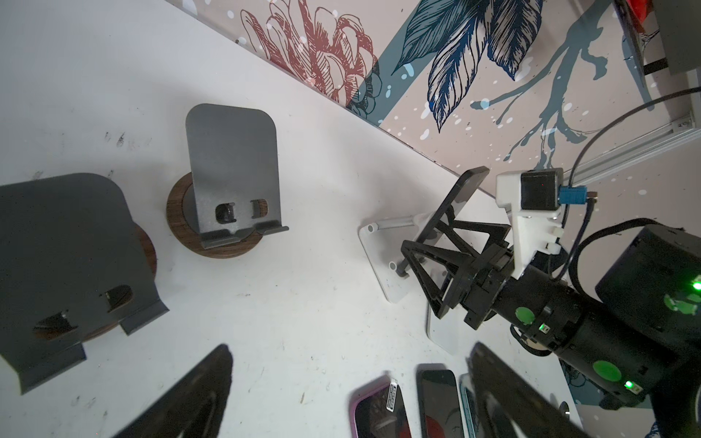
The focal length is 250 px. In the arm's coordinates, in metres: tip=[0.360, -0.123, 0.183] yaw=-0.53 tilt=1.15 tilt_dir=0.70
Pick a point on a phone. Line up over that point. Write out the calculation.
Phone: pixel (378, 418)
Spot straight below the gripper: (231, 368)
Gap right in the picture ≈ 0.155 m
Gap up in the picture ≈ -0.040 m
Picture right, in the arm's axes = (cos(yaw), sin(yaw)) = (cos(-0.53), sin(-0.53)) = (0.863, -0.506)
Picture up, in the arm's axes = (-sin(yaw), cos(yaw)) = (0.506, 0.863)
Move = gap right · picture right + gap up · picture up = 0.155 · (0.863, -0.506) + (-0.040) · (0.506, 0.863) = (0.114, -0.113) m
Target = tip + move = (0.360, -0.123) + (0.114, -0.113) = (0.474, -0.236) m
Distance to move = √(0.114² + (-0.113)²) = 0.161 m
Lined up to begin with (within 0.02 m)? 0.161 ≥ 0.02, so no
